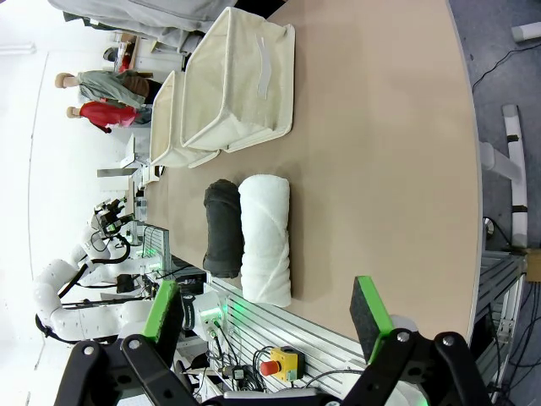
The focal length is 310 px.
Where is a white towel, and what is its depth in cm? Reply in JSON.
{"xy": [264, 192], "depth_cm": 48.4}
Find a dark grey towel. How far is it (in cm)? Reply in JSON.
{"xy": [222, 261], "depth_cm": 62.8}
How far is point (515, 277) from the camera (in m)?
0.615
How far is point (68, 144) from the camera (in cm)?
411.7
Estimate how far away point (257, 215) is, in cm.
48.0
